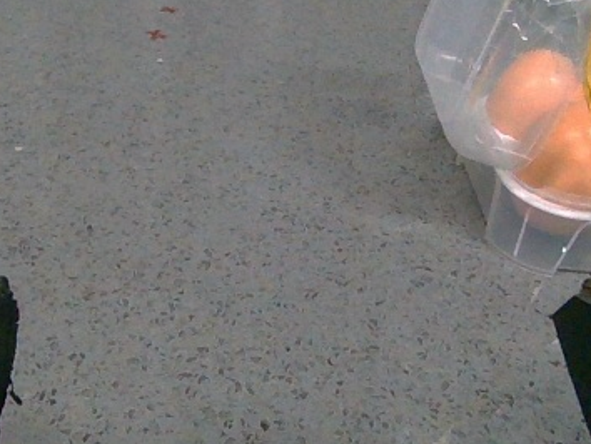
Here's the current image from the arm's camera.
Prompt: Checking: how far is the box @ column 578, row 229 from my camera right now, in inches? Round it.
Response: about 10 inches

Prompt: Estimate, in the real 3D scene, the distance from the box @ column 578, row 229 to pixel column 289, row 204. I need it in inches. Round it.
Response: about 4 inches

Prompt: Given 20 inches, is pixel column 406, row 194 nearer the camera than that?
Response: yes

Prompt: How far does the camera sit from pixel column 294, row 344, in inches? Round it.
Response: about 9 inches

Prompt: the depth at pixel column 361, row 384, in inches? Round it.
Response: about 9 inches

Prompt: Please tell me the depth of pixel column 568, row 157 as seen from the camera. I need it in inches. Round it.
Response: about 10 inches

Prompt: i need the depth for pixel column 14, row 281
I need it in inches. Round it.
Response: about 9 inches

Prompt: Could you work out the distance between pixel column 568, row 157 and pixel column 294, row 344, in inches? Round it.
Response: about 5 inches

